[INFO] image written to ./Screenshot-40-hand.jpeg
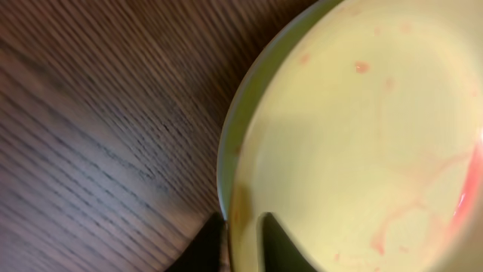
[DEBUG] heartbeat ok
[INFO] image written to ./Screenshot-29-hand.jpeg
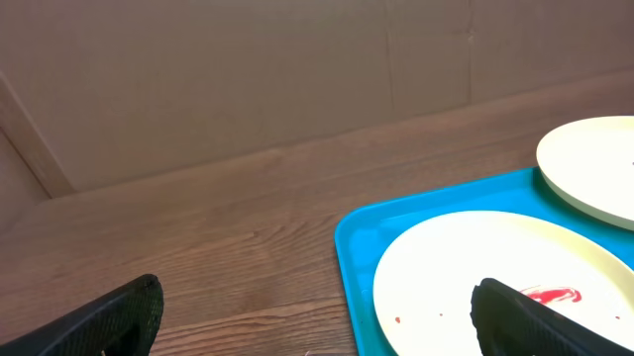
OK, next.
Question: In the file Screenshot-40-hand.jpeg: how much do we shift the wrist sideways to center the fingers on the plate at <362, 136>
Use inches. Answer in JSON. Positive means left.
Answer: {"left_in": -2.7}

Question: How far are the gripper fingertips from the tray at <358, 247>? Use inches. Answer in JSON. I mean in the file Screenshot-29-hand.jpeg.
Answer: {"result_in": 9.6}

